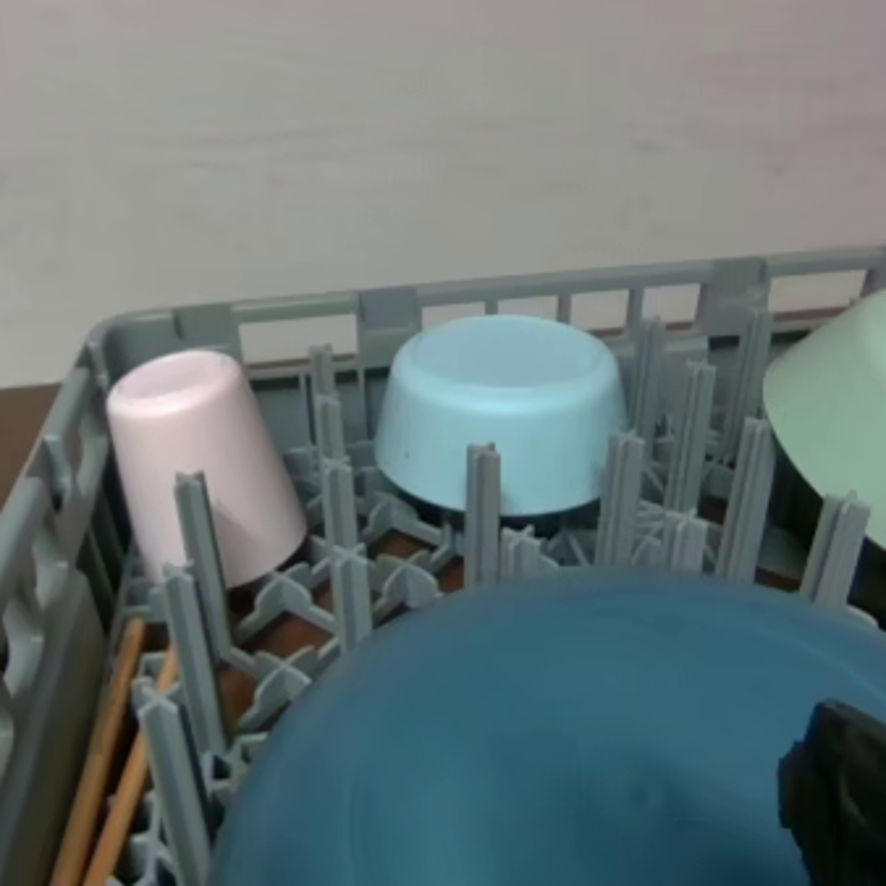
Q: Does the pink cup seen at column 184, row 410 appear on the left or right relative to the tool tip? Tell me briefly.
A: Left, I think.
Q: The wooden chopstick seen at column 114, row 711: how far in front of the fingers, along the direction the hand points? Tell me briefly.
A: 16.8cm ahead.
Q: Give the lateral move that would center the gripper on the wooden chopstick seen at column 114, row 711. Tell me briefly.
A: 8.9cm to the left or so.
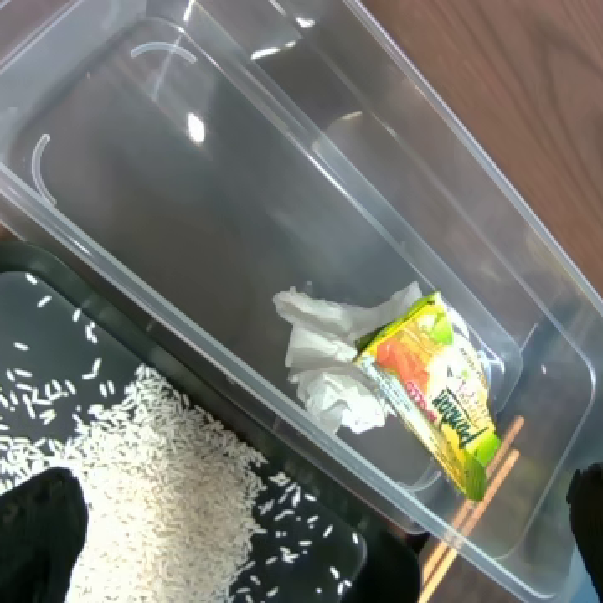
Q: The white tissue seen at column 329, row 324: how far in front of the fingers, along the direction the hand points? Tell me briefly.
A: 17.4cm ahead.
Q: Give the lateral move that would center the gripper on the white tissue seen at column 329, row 324. Tell me briefly.
A: 0.3cm to the right or so.
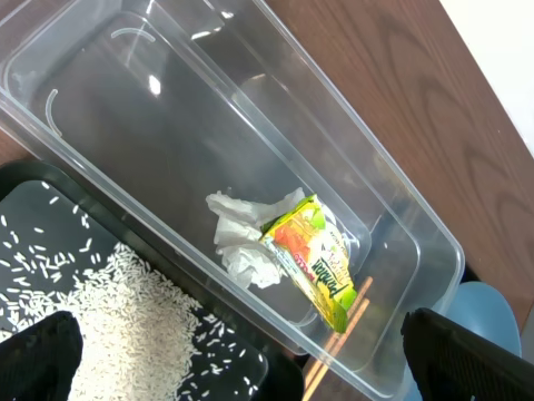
Q: The white tissue seen at column 253, row 267: how far in front of the fingers, along the direction the hand points? Tell me briefly.
A: 14.6cm ahead.
Q: Give the lateral move that would center the gripper on the white tissue seen at column 253, row 267. Tell me briefly.
A: 1.0cm to the right or so.
